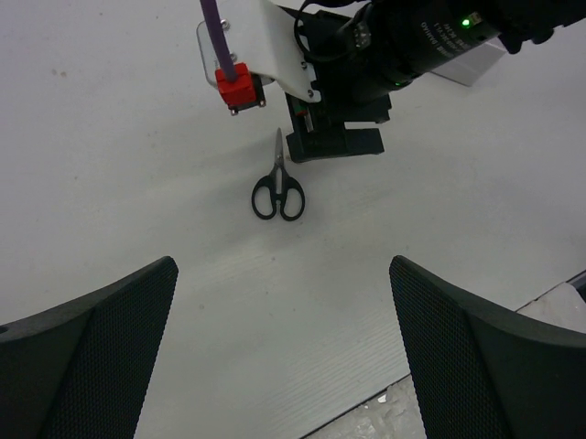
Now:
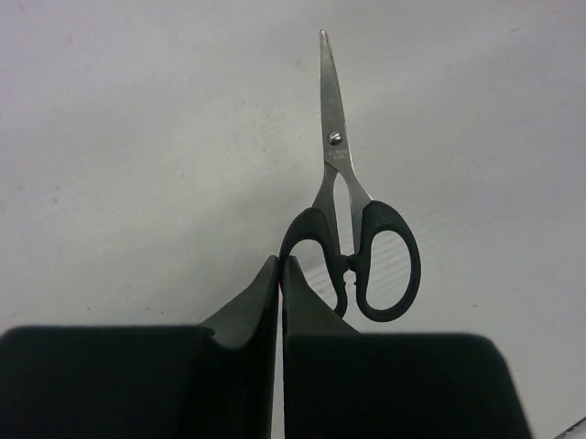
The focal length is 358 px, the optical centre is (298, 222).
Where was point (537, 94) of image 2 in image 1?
[424, 141]
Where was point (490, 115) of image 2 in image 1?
[399, 149]
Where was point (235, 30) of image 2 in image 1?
[269, 110]
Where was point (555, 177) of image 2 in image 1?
[441, 181]
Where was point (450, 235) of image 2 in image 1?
[382, 207]
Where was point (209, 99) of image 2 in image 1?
[255, 138]
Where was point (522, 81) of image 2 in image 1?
[415, 135]
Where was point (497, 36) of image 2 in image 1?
[399, 114]
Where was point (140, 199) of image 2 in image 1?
[220, 180]
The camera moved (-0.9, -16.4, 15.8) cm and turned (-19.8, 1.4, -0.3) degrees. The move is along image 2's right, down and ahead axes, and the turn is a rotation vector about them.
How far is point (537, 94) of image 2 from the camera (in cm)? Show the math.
Match in image 1: (424, 141)
Lens distortion: small
With the camera's turn undone = (424, 141) rotated by (19.8, -1.4, 0.3) degrees = (434, -4)
Shift in x = 434 - 537 = -103 px
Pixels from centre = 434 - 298 = 136 px
Depth = (focal length * move right - pixels from centre * move ahead) / shift = (358 * (-0.9) - 136 * 15.8) / (-103) = (-322.2 - 2148.8) / (-103) = -2471 / (-103) = 24.0 cm
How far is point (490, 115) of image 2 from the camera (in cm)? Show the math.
Match in image 1: (399, 149)
Lens distortion: small
With the camera's turn undone = (399, 149) rotated by (19.8, -1.4, 0.3) degrees = (404, 6)
Shift in y = 6 - 115 = -109 px
Pixels from centre = 6 - 222 = -216 px
Depth = (focal length * move down - pixels from centre * move ahead) / shift = (358 * (-16.4) - (-216) * 15.8) / (-109) = (-5871.2 - (-3412.8)) / (-109) = -2458.4 / (-109) = 22.6 cm
